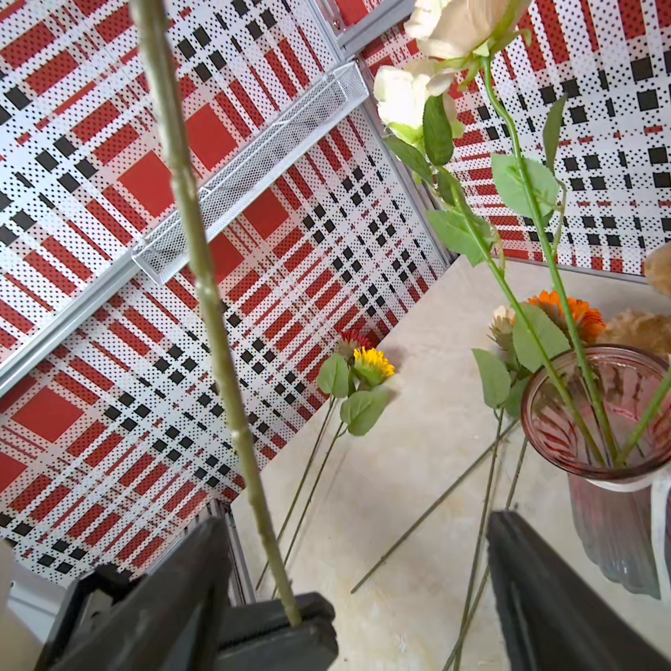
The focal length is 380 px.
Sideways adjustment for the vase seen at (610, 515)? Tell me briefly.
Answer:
Should be 7.6 inches to the right.
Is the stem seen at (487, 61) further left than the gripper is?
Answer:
No.
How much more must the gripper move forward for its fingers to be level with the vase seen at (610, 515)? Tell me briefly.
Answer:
Approx. 5.4 inches.
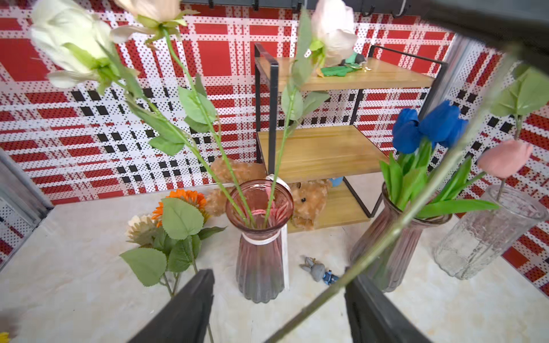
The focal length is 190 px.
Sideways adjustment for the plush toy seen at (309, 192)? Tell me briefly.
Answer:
Should be 3.1 inches to the right.
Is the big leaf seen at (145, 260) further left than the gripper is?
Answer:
Yes.
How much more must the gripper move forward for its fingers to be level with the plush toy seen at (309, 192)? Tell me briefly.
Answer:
Approx. 12.8 inches.
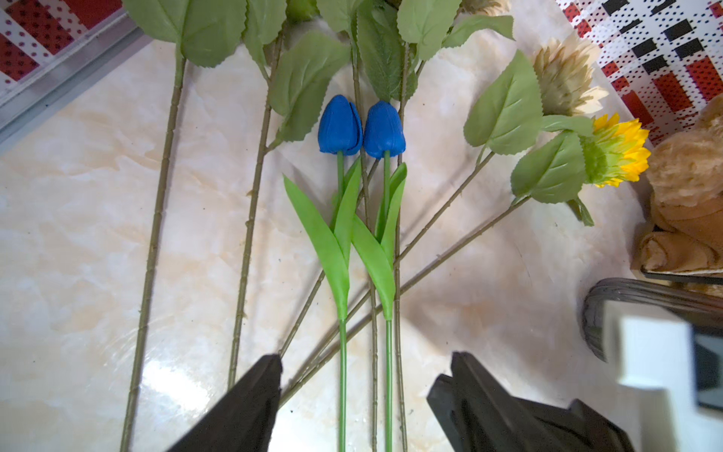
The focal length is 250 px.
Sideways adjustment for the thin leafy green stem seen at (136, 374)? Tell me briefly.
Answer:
Should be 5.8 inches to the left.
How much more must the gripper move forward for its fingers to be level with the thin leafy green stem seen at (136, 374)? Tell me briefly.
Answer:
Approx. 1.7 inches.
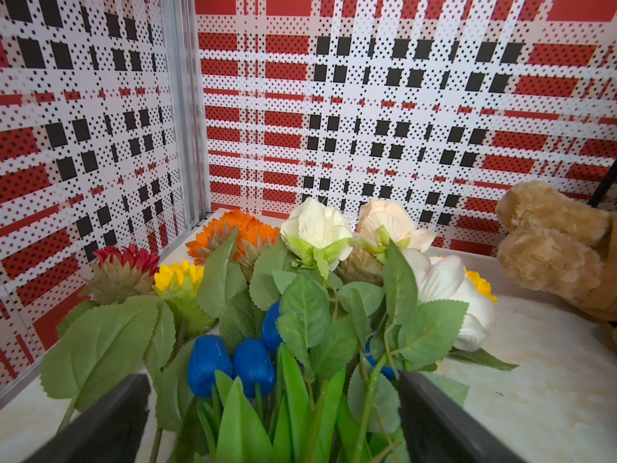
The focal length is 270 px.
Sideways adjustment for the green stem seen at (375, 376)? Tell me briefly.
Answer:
Should be 3.0 inches to the right.
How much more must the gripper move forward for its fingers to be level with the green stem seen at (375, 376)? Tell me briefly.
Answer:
Approx. 2.8 inches.
